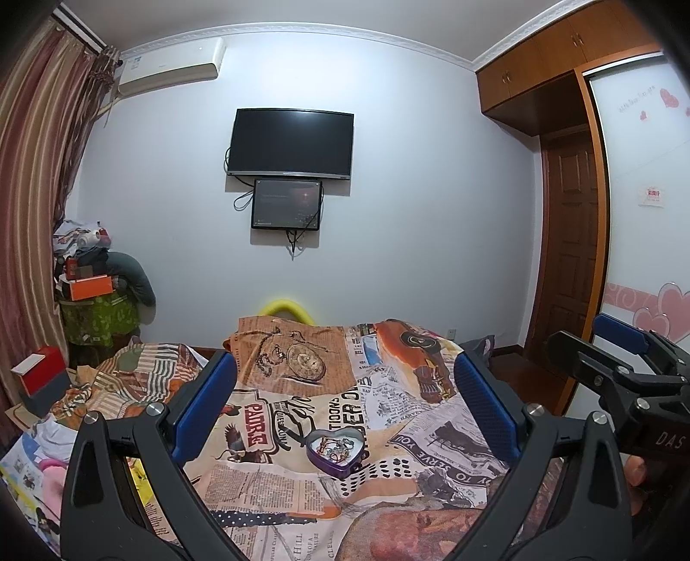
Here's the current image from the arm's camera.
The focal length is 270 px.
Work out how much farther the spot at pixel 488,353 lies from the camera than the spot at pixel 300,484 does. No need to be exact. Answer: 1.3 metres
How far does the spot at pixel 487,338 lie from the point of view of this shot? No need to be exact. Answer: 1.7 metres
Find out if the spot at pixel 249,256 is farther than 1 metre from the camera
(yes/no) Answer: yes
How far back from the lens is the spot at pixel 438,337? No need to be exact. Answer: 1.0 metres
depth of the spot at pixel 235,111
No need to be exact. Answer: 1.3 metres
